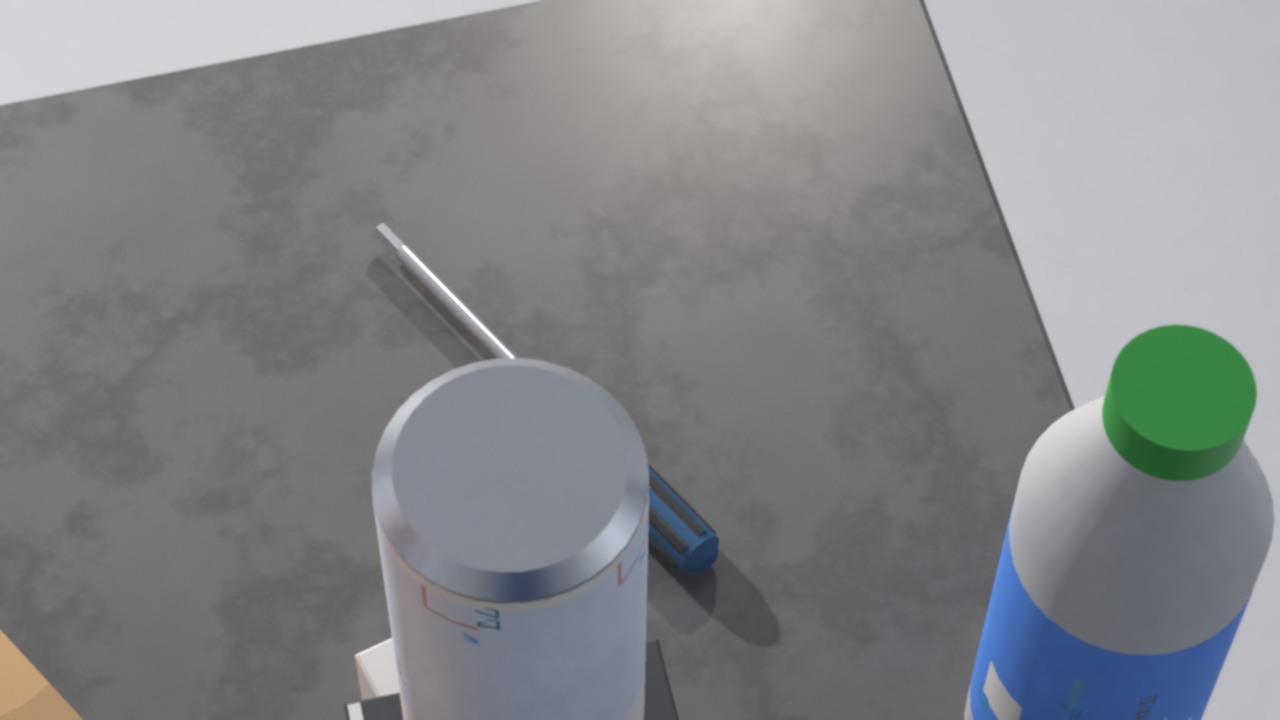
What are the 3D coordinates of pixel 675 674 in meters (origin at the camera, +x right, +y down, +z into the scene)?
(0.009, 0.080, 0.784)

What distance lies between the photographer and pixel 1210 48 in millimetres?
1944

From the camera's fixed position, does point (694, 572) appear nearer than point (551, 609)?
No

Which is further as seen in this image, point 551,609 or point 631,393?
point 631,393

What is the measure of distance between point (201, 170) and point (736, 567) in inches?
7.61

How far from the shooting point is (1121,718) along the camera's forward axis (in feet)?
2.311

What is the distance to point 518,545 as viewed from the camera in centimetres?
57.5

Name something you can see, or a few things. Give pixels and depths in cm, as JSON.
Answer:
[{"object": "can", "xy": [515, 546], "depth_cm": 57.5}]

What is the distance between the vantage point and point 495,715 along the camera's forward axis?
619 mm

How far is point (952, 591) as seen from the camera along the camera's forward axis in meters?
0.796

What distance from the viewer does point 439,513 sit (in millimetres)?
578

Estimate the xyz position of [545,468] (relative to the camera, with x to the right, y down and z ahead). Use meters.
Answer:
(-0.018, 0.021, 0.584)

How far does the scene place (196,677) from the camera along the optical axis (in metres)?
0.782

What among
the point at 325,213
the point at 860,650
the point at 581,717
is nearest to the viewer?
the point at 581,717

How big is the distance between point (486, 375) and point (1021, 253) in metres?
1.299

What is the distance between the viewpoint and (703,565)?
2.596ft

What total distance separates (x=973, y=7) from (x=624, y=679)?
1377mm

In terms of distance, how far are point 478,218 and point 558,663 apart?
274 millimetres
